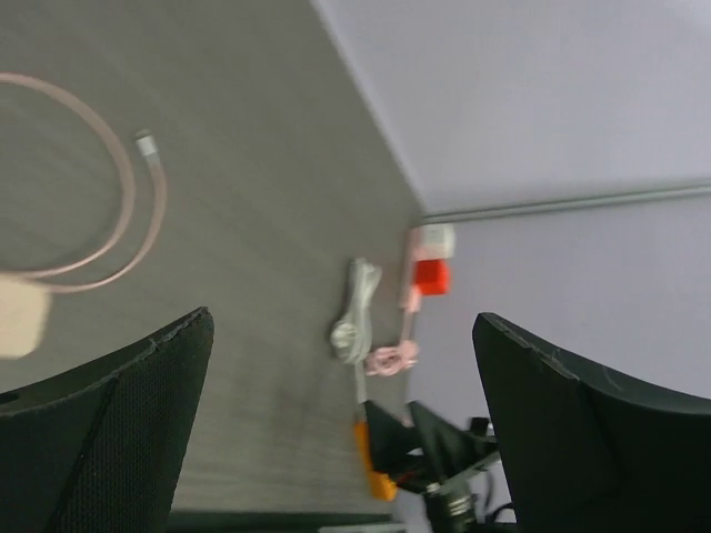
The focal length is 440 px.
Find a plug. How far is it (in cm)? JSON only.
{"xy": [431, 278], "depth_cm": 91.4}
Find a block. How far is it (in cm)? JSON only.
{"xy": [433, 239], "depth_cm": 96.8}
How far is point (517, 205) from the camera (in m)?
1.069
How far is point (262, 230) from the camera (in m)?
0.520
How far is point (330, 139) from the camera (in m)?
0.685
